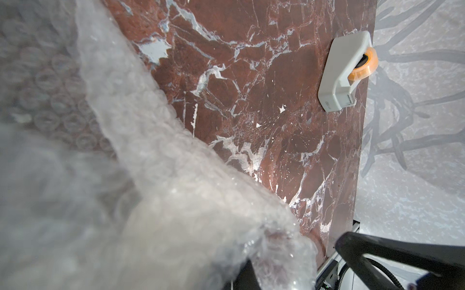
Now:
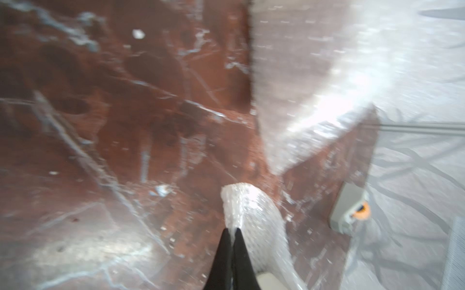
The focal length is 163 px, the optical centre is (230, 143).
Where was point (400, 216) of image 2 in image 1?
[423, 80]
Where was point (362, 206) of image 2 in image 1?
[365, 56]
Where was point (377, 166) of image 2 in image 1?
[383, 29]
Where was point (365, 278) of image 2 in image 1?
[386, 171]
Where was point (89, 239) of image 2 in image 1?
out of view
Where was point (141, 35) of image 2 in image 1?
out of view
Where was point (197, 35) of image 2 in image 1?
out of view
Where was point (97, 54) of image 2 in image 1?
out of view
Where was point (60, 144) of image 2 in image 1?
out of view
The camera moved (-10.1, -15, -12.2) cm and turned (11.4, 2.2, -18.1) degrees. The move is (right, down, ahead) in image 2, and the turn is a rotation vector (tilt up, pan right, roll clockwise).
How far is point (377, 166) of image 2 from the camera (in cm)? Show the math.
Same point in image 1: (383, 29)
Lens distortion: small, but non-square pixels can throw off triangulation
Depth by eye ~ 66.3 cm
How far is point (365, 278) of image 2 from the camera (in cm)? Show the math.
Same point in image 1: (386, 171)
Lens distortion: small, but non-square pixels can throw off triangulation
Depth by eye ~ 59.3 cm
